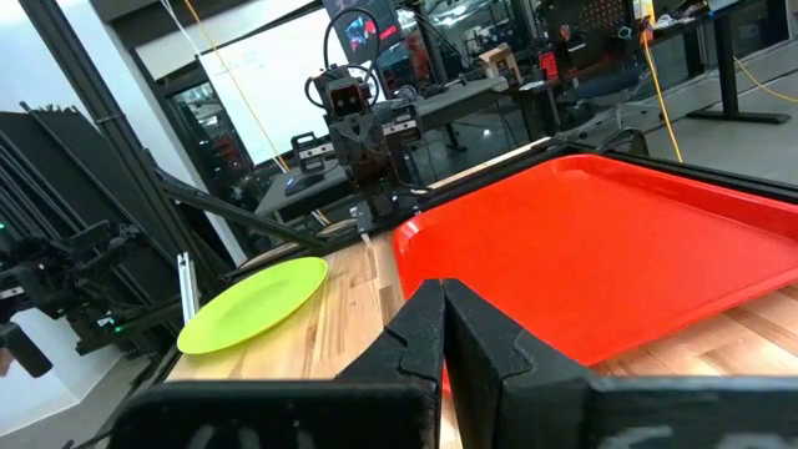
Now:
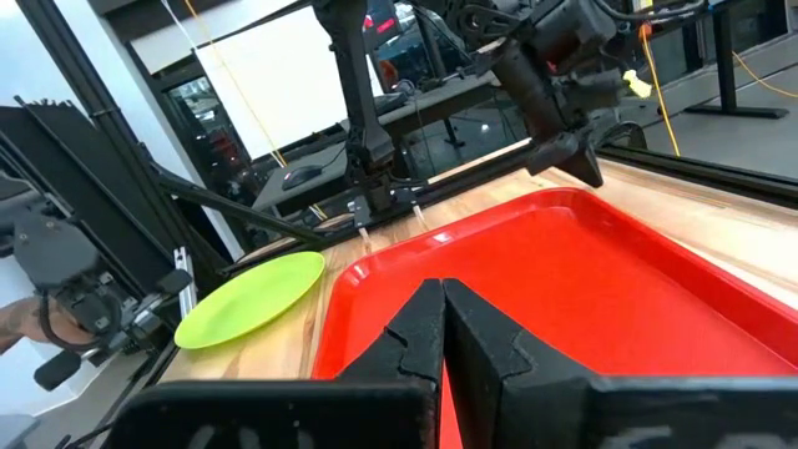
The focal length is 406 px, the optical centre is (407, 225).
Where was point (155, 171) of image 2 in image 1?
[159, 177]
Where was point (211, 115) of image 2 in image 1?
[214, 120]
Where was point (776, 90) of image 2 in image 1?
[777, 95]
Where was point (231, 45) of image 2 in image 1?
[234, 51]
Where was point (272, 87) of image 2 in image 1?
[275, 93]
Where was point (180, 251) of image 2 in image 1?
[183, 256]
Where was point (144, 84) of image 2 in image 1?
[148, 89]
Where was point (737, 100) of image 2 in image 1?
[739, 105]
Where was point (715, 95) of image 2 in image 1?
[716, 100]
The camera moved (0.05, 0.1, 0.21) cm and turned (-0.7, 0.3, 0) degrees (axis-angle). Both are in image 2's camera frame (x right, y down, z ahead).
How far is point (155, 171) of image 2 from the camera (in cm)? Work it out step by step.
Same point in image 1: (159, 177)
Lens distortion: small
Without the rotation = (159, 177) rotated by (0.7, -0.3, 0) degrees = (156, 172)
Disparity in x = 156 - 155 = 1 px, too small to triangulate
Depth by eye ≈ 67.9 cm
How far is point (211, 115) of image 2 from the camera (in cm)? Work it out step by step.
Same point in image 1: (214, 120)
Lens distortion: small
Without the rotation = (214, 120) rotated by (0.7, -0.3, 0) degrees = (211, 114)
Disparity in y = 114 - 115 = -1 px, too small to triangulate
Depth by eye ≈ 333.6 cm
